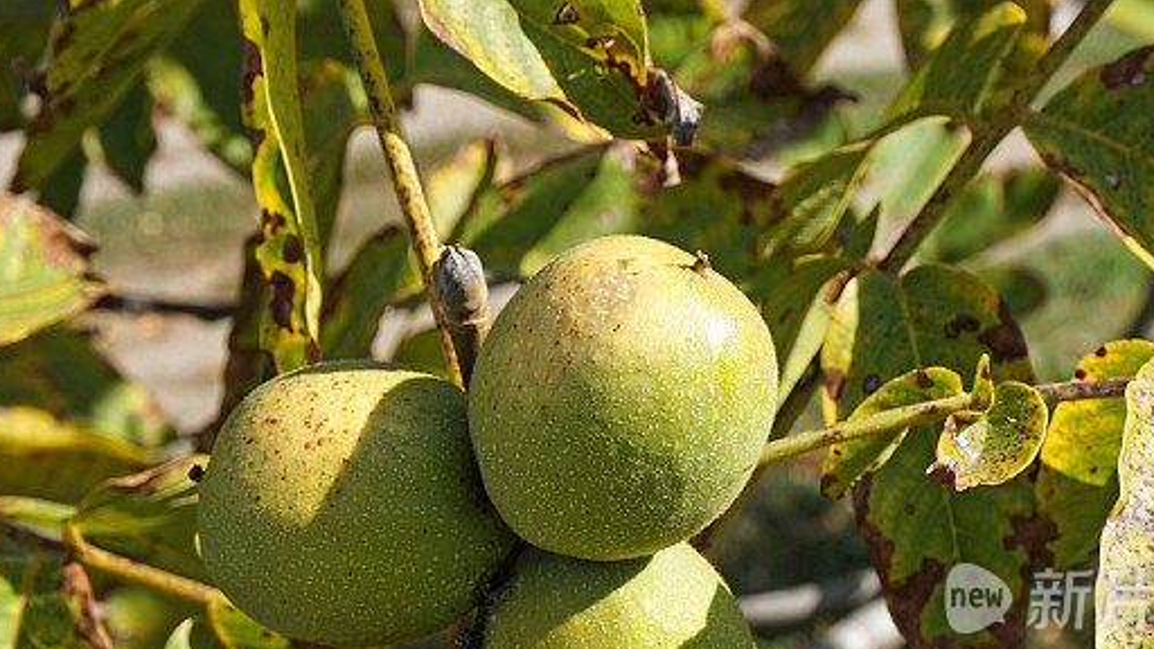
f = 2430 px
(1) How far should the jaws open to grab the green walnut at (620,399)?
Solution: ~1.9 inches
(2) Tell me the distance between the cluster of green walnuts at (528,503) and the green walnut at (620,399).
Solution: ~0.8 inches
